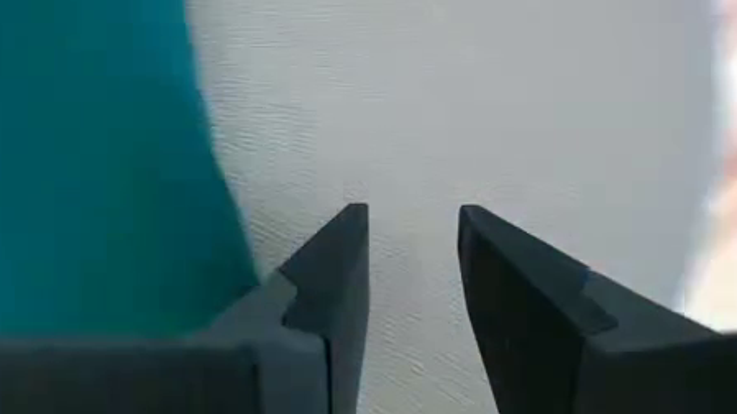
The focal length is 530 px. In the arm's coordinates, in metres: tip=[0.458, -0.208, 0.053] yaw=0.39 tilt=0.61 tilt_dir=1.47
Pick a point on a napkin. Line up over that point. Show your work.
Napkin: at (9, 86)
Where the gripper would land: (367, 233)
Offset right in the picture ≈ -0.089 m
Offset up in the picture ≈ 0.034 m
Picture right, in the arm's axes = (cos(yaw), sin(yaw)) = (cos(0.39), sin(0.39)) = (0.925, 0.380)
Picture up, in the arm's axes = (-sin(yaw), cos(yaw)) = (-0.380, 0.925)
Move = offset right × picture right + offset up × picture up = -0.089 × (0.925, 0.380) + 0.034 × (-0.380, 0.925) = (-0.095, -0.002) m
Goal = tip + move = (0.458, -0.208) + (-0.095, -0.002) = (0.363, -0.210) m
Length of the move = √((-0.095)² + (-0.002)²) = 0.095 m
Already lined up (within 0.02 m)? 0.095 ≥ 0.02, so no
